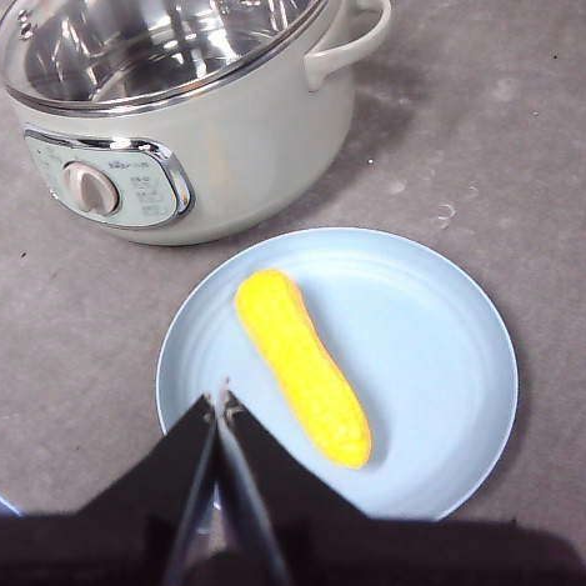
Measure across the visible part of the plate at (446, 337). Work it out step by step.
True size ≈ 19.9 cm
Opposite edges: (189, 296), (512, 427)
Size in the image = √((512 − 189)² + (427 − 296)²) = 349 px
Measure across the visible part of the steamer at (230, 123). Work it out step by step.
True size ≈ 22.1 cm
Opposite edges: (20, 123), (350, 123)
Size in the image = 350 − 20 = 330 px
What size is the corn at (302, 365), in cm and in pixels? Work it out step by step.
True size ≈ 13.1 cm
Opposite edges: (253, 273), (356, 468)
Size in the image = √((356 − 253)² + (468 − 273)²) = 221 px
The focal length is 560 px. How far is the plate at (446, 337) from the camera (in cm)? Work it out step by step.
Distance = focal length × true size ÷ size in the image = 560 × 19.9 ÷ 349 = 31.9 cm
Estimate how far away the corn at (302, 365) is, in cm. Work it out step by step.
Distance = focal length × true size ÷ size in the image = 560 × 13.1 ÷ 221 = 33.2 cm
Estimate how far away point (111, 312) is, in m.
0.411
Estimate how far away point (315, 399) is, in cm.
31.1
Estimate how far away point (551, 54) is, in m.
0.455
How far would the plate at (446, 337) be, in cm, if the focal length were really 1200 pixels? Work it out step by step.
Distance = focal length × true size ÷ size in the image = 1200 × 19.9 ÷ 349 = 68.4 cm
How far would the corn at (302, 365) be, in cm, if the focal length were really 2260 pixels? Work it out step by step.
Distance = focal length × true size ÷ size in the image = 2260 × 13.1 ÷ 221 = 134.0 cm
